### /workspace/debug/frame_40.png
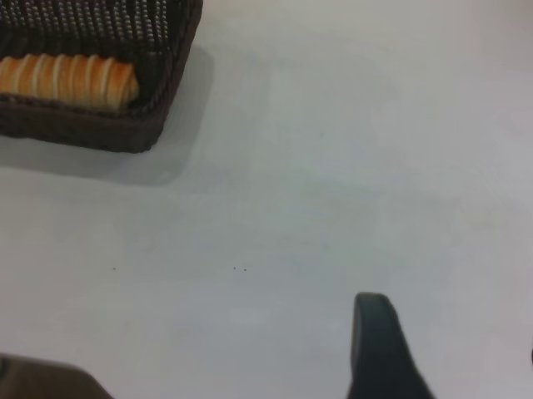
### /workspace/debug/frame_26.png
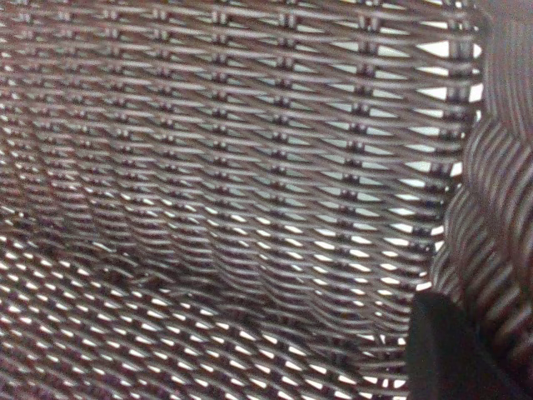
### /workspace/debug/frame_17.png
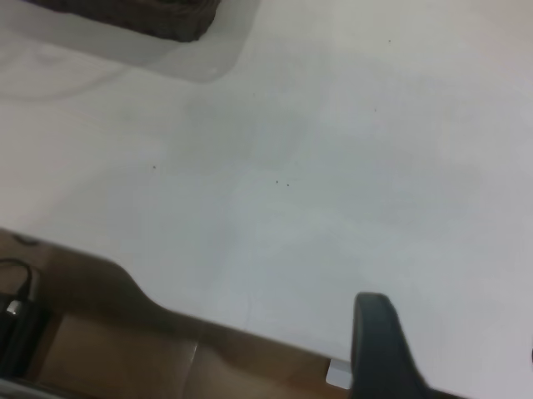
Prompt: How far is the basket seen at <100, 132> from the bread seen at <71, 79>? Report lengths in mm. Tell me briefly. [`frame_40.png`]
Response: My estimate is 78 mm.

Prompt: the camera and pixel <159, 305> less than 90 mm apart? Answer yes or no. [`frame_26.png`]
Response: No.

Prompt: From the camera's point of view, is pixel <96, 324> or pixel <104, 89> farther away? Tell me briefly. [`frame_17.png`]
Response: Pixel <96, 324> lies farther out.

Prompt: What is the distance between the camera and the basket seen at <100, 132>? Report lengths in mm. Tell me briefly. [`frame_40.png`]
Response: I'd say 471 mm.

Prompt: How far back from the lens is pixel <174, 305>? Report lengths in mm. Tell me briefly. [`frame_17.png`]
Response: 405 mm or so.

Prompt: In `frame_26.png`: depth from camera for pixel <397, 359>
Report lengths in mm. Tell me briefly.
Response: Estimated at 179 mm.

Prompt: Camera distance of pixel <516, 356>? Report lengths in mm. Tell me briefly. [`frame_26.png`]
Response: It's about 103 mm away.

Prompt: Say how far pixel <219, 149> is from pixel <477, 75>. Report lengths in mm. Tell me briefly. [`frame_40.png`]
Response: Just about 313 mm.

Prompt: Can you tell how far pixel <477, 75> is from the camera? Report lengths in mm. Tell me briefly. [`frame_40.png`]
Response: Somewhere near 591 mm.

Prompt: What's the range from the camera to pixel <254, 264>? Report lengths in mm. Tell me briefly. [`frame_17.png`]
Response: It's about 415 mm away.

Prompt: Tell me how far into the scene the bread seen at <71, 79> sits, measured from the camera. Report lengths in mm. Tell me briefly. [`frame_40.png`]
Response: Approximately 506 mm.

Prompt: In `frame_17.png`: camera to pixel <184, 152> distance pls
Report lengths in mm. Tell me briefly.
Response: The camera is 446 mm from pixel <184, 152>.

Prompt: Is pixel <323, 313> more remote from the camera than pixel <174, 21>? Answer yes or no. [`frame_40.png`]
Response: No.

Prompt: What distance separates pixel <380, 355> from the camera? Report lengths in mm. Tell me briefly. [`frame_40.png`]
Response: Around 95 mm.

